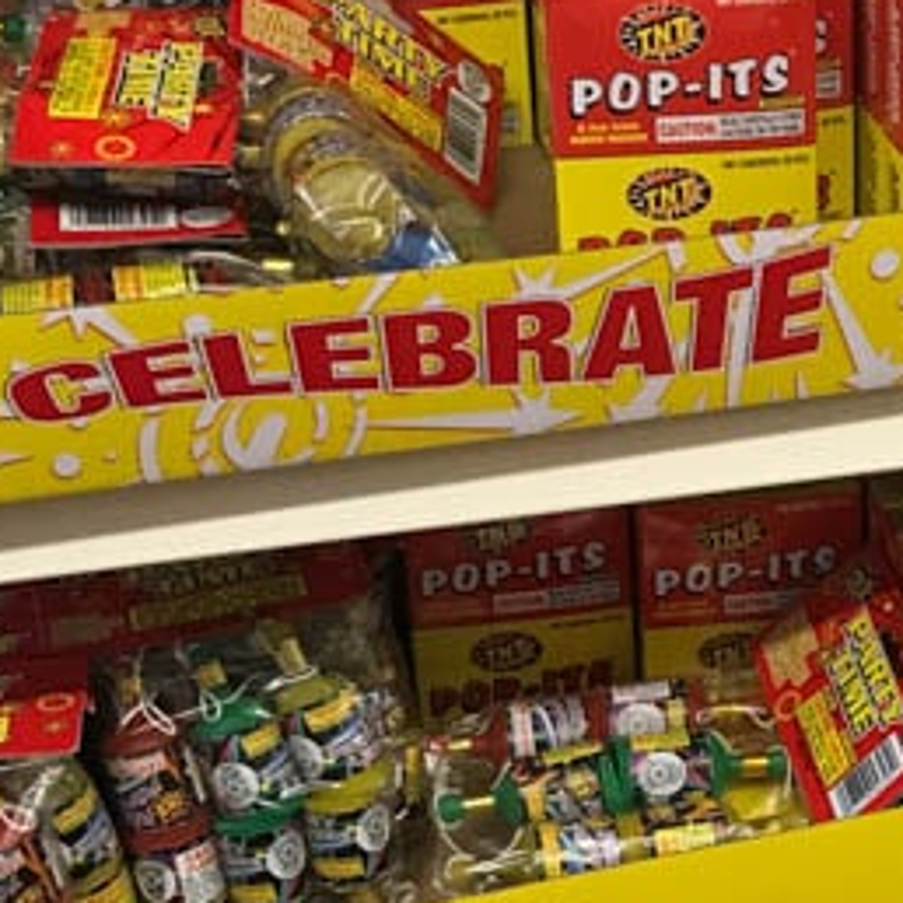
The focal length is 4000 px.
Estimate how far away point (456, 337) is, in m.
1.016
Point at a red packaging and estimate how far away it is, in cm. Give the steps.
Position in the image: (673, 64)
Opposite edges: (540, 68), (813, 61)
Apparent span = √((813 - 540)² + (68 - 61)²) = 273 px
Physical span ≈ 7.1 cm
Depth = focal length × physical span / apparent span = 4000 × 7.1 / 273 = 104.0 cm
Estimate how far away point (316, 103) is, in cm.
104.8
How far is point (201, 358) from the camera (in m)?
0.998
